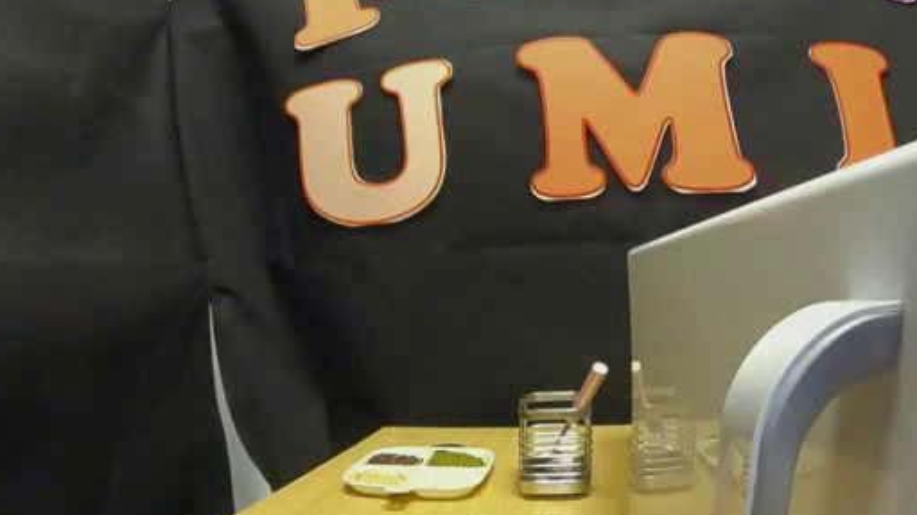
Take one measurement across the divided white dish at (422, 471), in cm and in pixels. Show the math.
Actual size ≈ 16.6 cm
Edge pixels: (345, 472), (492, 472)
Apparent size = 492 − 345 = 147 px
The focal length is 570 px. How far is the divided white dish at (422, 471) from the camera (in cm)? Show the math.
Depth = focal length × actual size ÷ apparent size = 570 × 16.6 ÷ 147 = 64.4 cm
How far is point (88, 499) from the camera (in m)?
0.739
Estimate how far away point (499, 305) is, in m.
0.926
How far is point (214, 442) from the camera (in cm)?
104.0
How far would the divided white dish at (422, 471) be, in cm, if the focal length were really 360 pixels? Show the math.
Depth = focal length × actual size ÷ apparent size = 360 × 16.6 ÷ 147 = 40.7 cm
